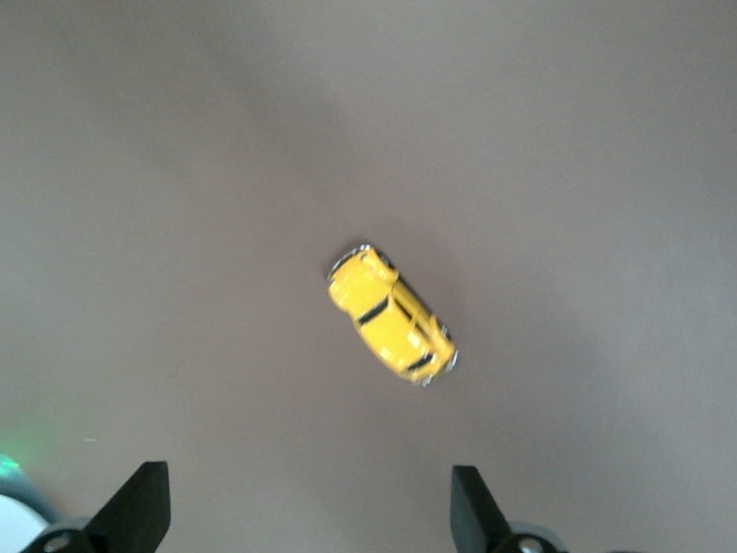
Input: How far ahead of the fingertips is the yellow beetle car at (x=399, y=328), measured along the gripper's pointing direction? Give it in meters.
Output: 0.165
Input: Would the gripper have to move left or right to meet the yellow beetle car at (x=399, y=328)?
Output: right
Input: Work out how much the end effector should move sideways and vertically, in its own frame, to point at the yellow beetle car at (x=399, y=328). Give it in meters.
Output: right: 0.048; up: 0.022
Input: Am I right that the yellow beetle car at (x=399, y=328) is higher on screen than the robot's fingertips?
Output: yes
